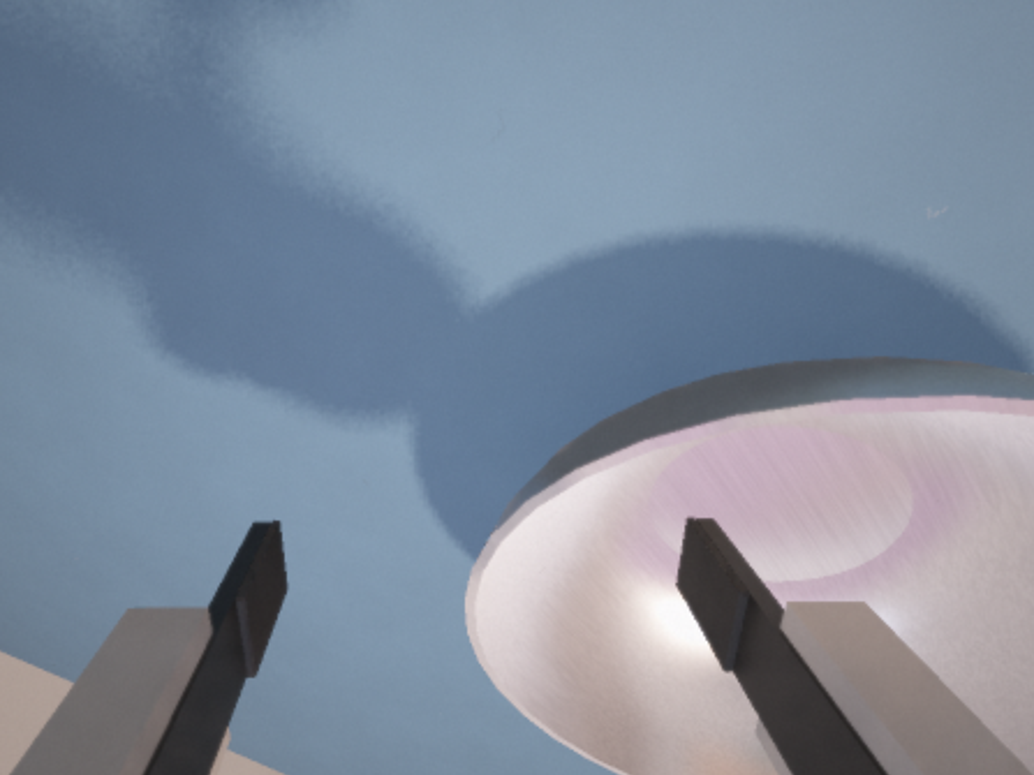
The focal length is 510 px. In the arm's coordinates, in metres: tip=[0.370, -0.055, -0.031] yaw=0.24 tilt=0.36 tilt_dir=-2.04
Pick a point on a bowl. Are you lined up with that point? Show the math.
Bowl: at (815, 526)
Spot straight below the gripper: (483, 552)
Offset right in the picture ≈ 0.102 m
Offset up in the picture ≈ -0.028 m (measured parallel to the ground, though from here the point appears above the landing spot)
Picture right, in the arm's axes = (cos(yaw), sin(yaw)) = (cos(0.24), sin(0.24)) = (0.971, 0.238)
Picture up, in the arm's axes = (-sin(yaw), cos(yaw)) = (-0.238, 0.971)
Move = offset right × picture right + offset up × picture up = 0.102 × (0.971, 0.238) + (-0.028) × (-0.238, 0.971) = (0.106, -0.003) m
Goal = tip + move = (0.370, -0.055) + (0.106, -0.003) = (0.476, -0.058) m
Distance to move = √(0.106² + (-0.003)²) = 0.106 m
Lined up (within 0.02 m)? 0.106 ≥ 0.02, so no
